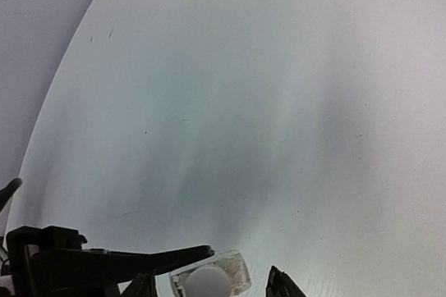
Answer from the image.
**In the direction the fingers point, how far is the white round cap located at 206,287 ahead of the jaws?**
0.4in.

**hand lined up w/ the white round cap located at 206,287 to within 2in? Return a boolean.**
True

